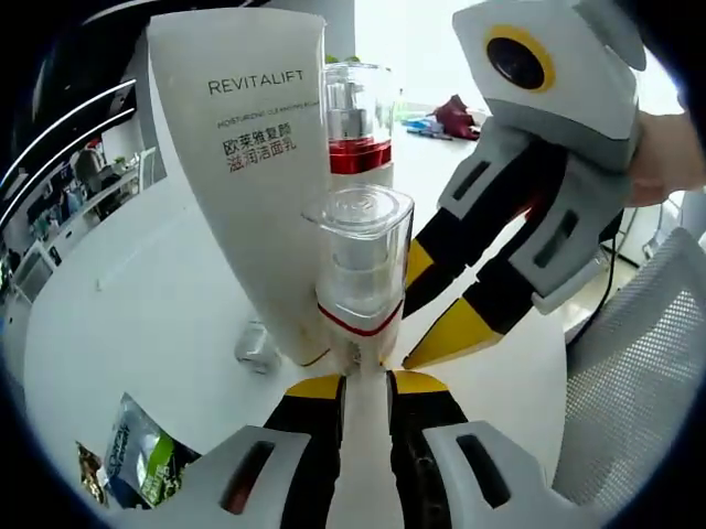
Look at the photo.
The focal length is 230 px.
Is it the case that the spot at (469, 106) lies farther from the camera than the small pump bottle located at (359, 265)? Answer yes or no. yes
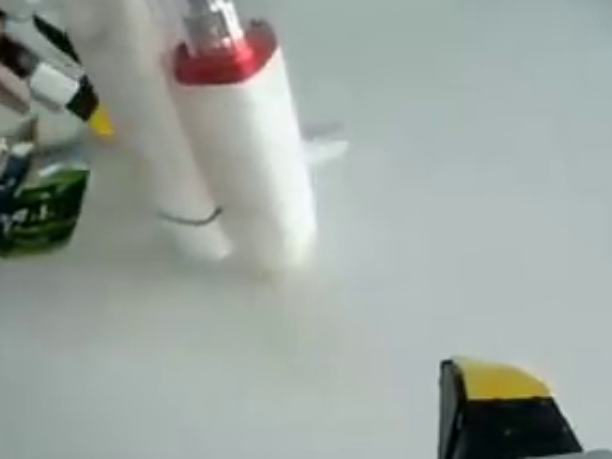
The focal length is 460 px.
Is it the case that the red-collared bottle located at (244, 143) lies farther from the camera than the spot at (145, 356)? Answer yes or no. no
